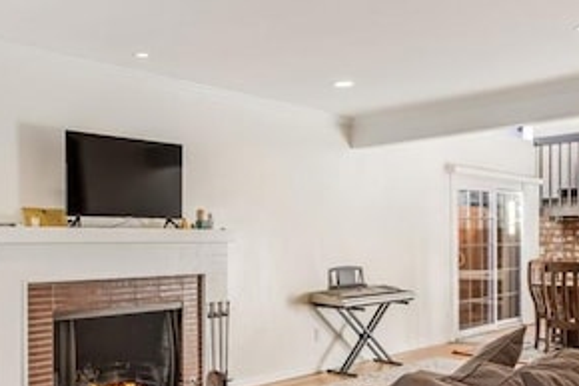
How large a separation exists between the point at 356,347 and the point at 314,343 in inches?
17.4

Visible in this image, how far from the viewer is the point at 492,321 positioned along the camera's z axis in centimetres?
844

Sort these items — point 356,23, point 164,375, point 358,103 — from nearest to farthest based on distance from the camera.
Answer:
point 356,23 → point 164,375 → point 358,103

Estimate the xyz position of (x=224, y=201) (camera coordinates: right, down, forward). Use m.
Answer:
(-0.54, 0.07, 5.07)

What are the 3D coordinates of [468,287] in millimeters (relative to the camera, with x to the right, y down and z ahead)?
(2080, 1154, 8042)

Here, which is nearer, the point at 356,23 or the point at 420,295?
the point at 356,23

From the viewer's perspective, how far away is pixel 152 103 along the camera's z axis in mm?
4555

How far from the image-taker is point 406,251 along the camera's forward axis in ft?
23.2

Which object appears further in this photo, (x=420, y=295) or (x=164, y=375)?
(x=420, y=295)

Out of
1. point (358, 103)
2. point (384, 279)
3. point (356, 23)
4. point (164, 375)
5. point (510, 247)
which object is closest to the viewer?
point (356, 23)

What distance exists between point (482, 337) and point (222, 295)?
4437 mm

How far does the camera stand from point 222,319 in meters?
4.68

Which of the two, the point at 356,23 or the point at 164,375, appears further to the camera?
the point at 164,375

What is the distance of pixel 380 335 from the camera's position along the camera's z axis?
6604 millimetres

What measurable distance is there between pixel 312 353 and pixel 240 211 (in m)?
1.57

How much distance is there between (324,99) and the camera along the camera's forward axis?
18.0 ft

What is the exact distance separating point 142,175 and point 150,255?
0.55 meters

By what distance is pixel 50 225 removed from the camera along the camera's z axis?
369 cm

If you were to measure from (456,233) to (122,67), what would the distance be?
4857 millimetres

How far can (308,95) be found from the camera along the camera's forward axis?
5323 mm

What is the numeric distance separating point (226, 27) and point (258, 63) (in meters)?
0.77

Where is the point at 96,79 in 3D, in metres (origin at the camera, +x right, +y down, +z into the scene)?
(-1.30, -0.76, 4.20)

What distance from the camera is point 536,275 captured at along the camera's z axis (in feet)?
22.9
